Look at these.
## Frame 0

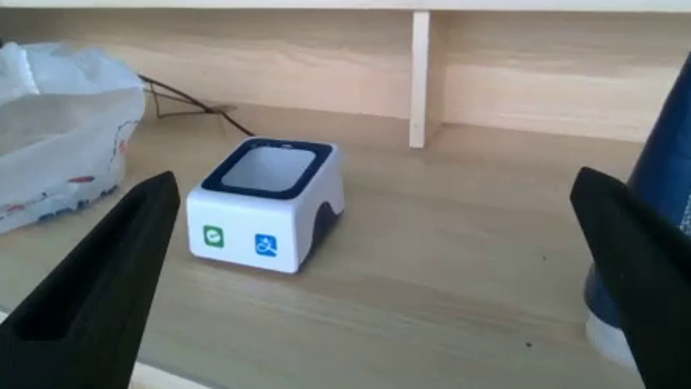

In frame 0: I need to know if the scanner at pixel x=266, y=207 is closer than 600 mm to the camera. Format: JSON {"estimate": true}
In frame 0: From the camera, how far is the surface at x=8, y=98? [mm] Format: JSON {"estimate_mm": 578}
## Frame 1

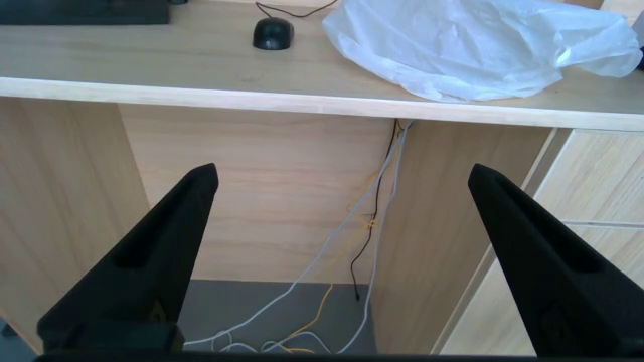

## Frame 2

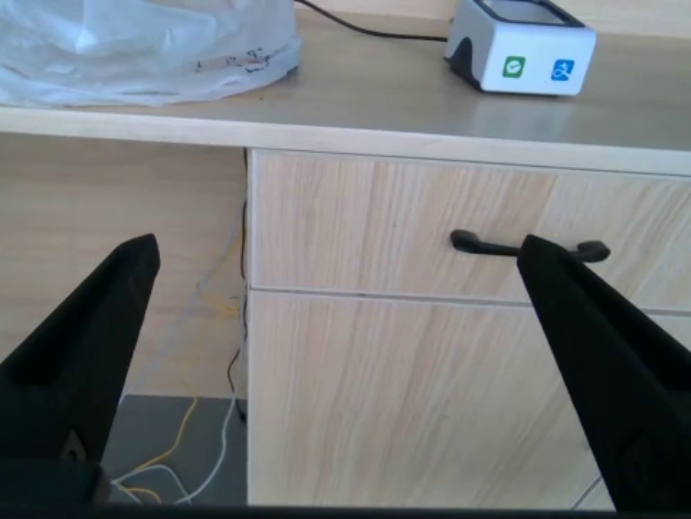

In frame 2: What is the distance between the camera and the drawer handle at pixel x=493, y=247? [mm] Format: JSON {"estimate_mm": 371}
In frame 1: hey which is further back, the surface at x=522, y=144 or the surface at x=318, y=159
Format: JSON {"estimate": "surface at x=318, y=159"}
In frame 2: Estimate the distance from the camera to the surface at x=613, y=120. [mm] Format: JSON {"estimate_mm": 371}
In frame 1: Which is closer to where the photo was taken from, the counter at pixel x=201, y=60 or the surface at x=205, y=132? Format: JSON {"estimate": "counter at pixel x=201, y=60"}
